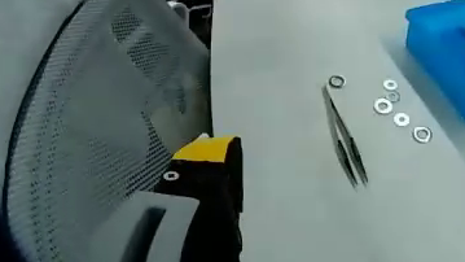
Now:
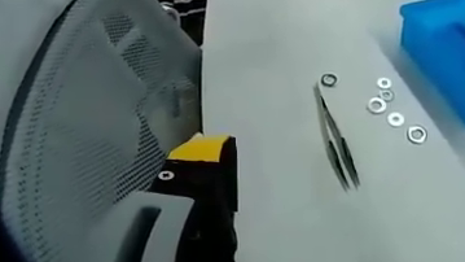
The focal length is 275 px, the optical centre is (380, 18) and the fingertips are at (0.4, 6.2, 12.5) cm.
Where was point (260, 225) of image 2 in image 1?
[269, 223]
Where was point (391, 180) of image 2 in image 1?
[398, 179]
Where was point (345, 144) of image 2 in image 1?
[354, 144]
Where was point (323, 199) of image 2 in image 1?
[331, 197]
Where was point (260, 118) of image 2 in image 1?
[270, 119]
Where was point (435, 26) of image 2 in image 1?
[440, 30]
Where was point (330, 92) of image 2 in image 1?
[338, 93]
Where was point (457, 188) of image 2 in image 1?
[461, 187]
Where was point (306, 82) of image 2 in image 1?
[314, 83]
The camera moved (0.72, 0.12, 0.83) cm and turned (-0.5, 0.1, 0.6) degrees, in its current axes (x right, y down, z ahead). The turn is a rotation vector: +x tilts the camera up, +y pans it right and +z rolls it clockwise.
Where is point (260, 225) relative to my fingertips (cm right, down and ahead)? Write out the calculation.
In image 1: (269, 223)
Lens distortion: too large to triangulate
Depth by eye ≈ 15.6 cm
Right of the camera ≈ -9.5 cm
Down from the camera ≈ 16.3 cm
Offset = (right, down, depth) - fingertips = (-9.5, 16.3, 15.6) - (0.4, 6.2, 12.5) = (-9.9, 10.1, 3.1) cm
Between the fingers? no
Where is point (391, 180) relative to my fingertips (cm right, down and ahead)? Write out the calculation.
In image 1: (398, 179)
Lens distortion: too large to triangulate
Depth by eye ≈ 20.6 cm
Right of the camera ≈ 0.9 cm
Down from the camera ≈ 13.9 cm
Offset = (right, down, depth) - fingertips = (0.9, 13.9, 20.6) - (0.4, 6.2, 12.5) = (0.5, 7.7, 8.1) cm
Between the fingers? no
